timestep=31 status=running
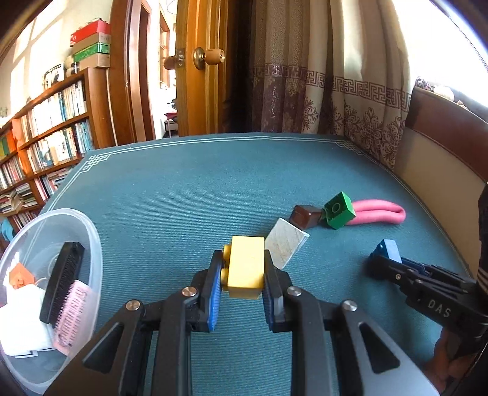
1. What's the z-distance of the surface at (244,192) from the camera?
253 mm
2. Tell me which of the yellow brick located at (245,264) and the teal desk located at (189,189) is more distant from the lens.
the teal desk
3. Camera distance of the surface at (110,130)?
889 mm
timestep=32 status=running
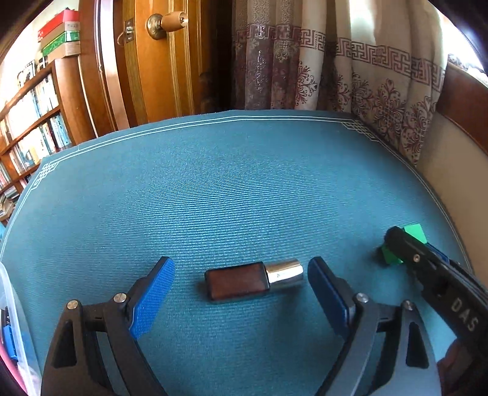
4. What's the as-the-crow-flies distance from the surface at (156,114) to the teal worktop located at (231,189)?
330 mm
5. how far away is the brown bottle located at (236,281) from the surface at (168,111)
458 mm
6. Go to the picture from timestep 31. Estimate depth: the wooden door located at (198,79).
442 mm
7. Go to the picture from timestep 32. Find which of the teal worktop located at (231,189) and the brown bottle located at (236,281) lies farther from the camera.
the teal worktop
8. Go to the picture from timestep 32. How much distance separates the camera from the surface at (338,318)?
65 mm
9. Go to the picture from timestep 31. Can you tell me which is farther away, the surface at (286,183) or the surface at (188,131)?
the surface at (188,131)
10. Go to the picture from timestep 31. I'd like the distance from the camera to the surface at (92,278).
103 mm
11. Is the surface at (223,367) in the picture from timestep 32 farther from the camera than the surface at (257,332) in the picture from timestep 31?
no
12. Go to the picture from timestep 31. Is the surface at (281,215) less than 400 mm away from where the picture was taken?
yes
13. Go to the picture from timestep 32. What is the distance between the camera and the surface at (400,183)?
195 mm
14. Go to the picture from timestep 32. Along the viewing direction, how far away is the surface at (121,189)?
179 mm
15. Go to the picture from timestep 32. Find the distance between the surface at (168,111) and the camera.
408 mm
